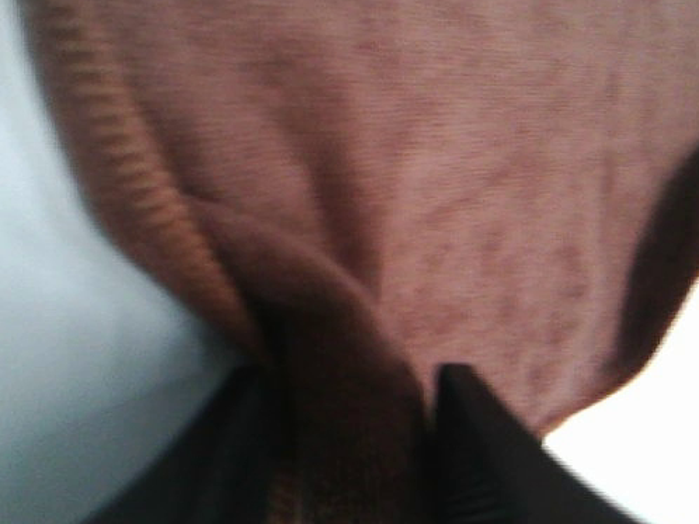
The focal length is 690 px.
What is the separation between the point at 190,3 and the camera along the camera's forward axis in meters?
0.098

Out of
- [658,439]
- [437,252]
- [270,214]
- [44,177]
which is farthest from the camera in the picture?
[658,439]

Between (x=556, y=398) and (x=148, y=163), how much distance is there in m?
0.150

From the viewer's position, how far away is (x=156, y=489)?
8.1cm

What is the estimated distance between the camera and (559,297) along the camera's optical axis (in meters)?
0.195

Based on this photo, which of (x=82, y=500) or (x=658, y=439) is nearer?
(x=82, y=500)

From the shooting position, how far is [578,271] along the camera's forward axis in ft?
0.663

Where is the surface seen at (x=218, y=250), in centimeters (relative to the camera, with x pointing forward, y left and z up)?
(10.4, 2.0, 0.2)

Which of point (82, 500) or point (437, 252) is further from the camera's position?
point (437, 252)

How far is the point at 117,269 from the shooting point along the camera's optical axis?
0.099m

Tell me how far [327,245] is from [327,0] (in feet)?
0.138

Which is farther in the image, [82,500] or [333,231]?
[333,231]

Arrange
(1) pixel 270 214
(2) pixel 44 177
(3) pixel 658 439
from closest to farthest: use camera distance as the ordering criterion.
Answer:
(2) pixel 44 177, (1) pixel 270 214, (3) pixel 658 439

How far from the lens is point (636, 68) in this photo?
0.213 metres

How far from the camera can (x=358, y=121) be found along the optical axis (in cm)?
12.2

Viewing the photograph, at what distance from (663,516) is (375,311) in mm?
228

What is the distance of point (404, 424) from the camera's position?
4.43 inches

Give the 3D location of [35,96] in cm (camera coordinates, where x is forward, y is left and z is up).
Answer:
(8.7, 4.0, 2.1)

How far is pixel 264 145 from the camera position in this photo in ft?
0.357

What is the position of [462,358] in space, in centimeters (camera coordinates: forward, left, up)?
(16.4, -2.7, -2.3)

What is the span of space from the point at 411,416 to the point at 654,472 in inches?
7.90

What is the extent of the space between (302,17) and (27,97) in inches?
1.79

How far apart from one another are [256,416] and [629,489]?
0.196m
